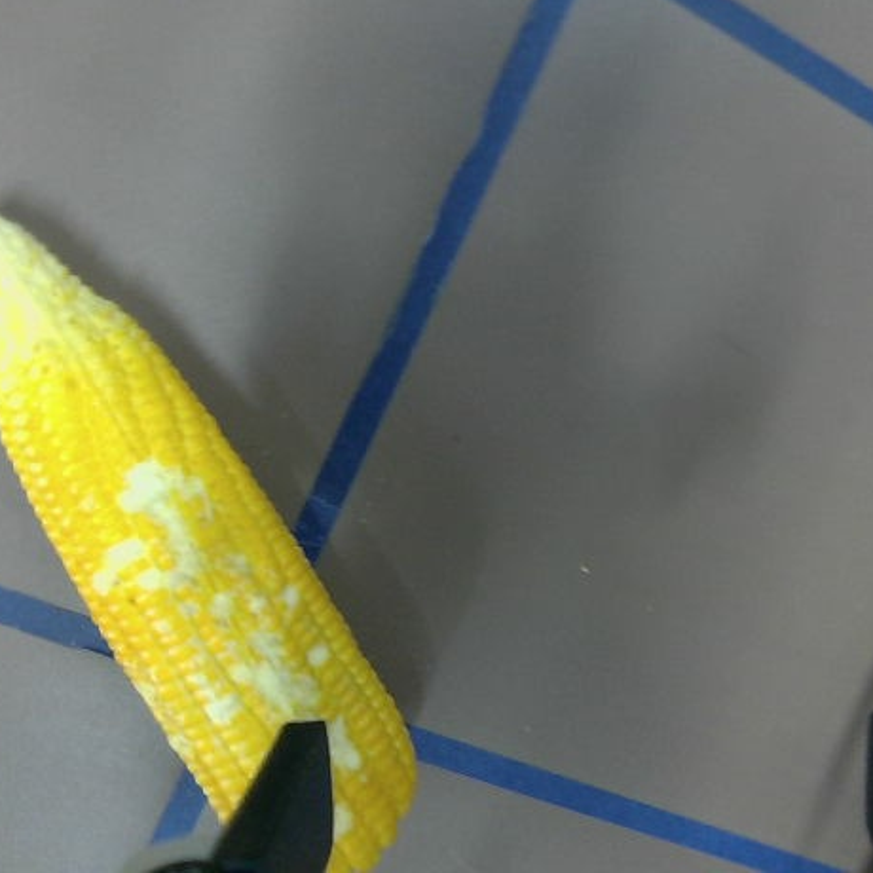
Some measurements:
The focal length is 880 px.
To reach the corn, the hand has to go left.
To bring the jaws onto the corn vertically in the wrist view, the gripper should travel 0.8 inches up.
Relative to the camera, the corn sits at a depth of 8.3 inches.
